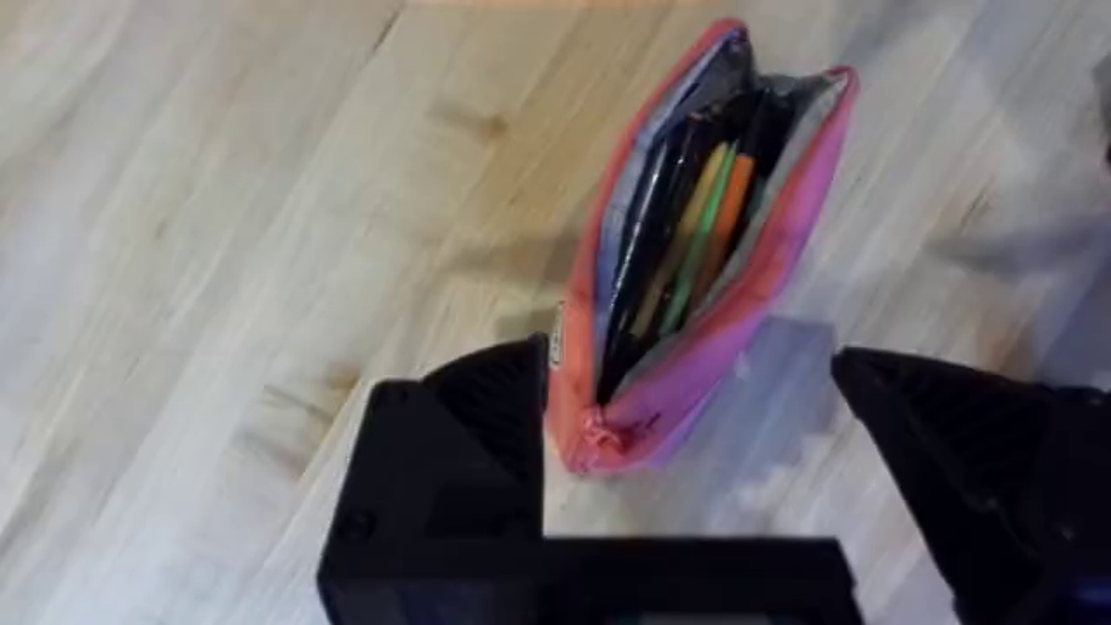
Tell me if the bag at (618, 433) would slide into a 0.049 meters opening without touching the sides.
no
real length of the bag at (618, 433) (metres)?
0.215
